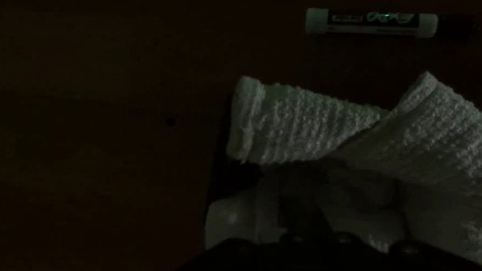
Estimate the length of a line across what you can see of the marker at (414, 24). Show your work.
Actual size: about 12.2 cm
Opposite edges: (305, 20), (476, 27)
Size in the image = sqrt((476 - 305)^2 + (27 - 20)^2) = 171 px
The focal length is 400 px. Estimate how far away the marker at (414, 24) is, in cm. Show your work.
Depth = focal length * actual size / size in the image = 400 * 12.2 / 171 = 28.5 cm
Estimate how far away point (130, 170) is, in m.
0.391
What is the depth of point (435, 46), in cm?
30.4
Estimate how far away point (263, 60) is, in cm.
33.4
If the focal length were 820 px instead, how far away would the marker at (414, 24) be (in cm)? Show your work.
Depth = focal length * actual size / size in the image = 820 * 12.2 / 171 = 58.5 cm
